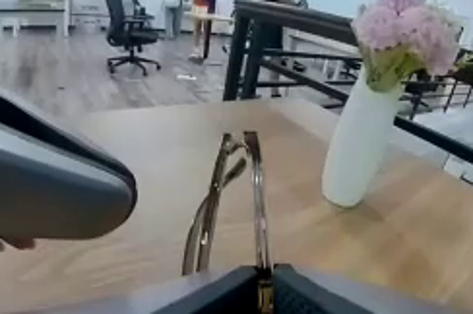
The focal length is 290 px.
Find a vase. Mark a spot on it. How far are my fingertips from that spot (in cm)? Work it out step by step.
Where the fingertips would meet: pixel (249, 259), depth ≈ 10.7 cm
Vase: pixel (363, 136), depth ≈ 36.7 cm
Ahead = object depth − fingertip depth = 36.7 − 10.7 = 26.0 cm
Right of the fingertips ≈ 13.1 cm
Down from the fingertips ≈ -3.5 cm
Distance = √(ahead² + right² + down²) = √(26.0² + 13.1² + (-3.5)²) = 29.3 cm
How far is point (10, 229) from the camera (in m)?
0.070
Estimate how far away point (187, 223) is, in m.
0.320
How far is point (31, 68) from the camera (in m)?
2.805
